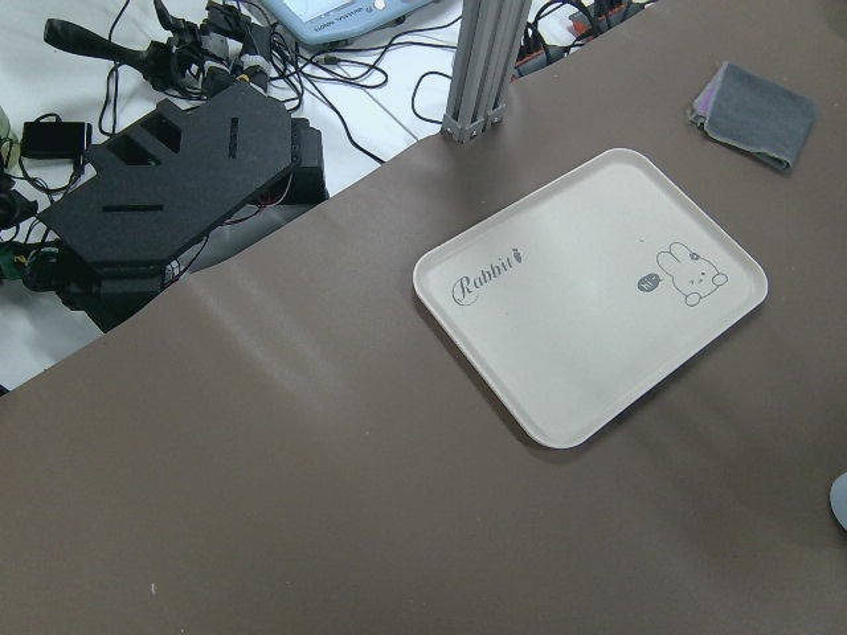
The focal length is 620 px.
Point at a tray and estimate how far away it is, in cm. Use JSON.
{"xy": [584, 291], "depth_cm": 59.0}
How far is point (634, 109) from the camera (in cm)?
71.1
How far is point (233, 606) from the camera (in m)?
0.440
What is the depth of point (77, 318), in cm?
63.2
